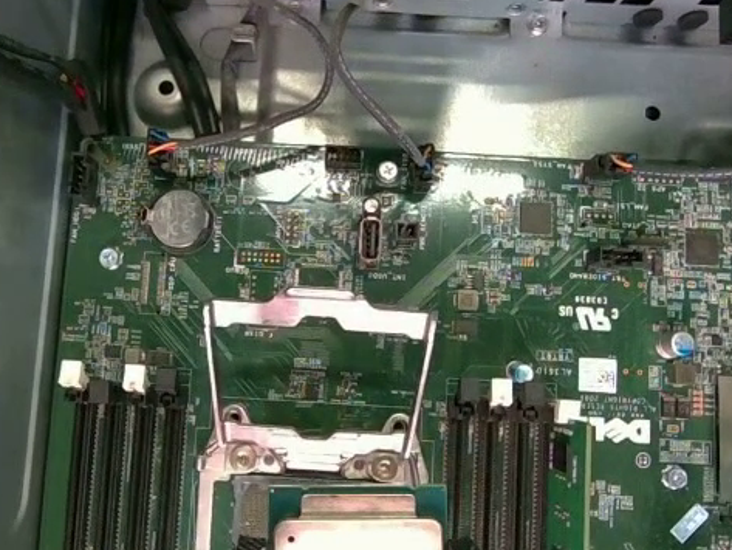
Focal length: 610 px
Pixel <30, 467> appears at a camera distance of 0.19 m.
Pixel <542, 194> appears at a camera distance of 0.22 m.
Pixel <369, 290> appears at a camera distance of 0.21 m.
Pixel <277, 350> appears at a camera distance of 0.21 m.
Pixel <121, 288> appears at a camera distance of 0.21 m.
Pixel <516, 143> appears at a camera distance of 0.24 m.
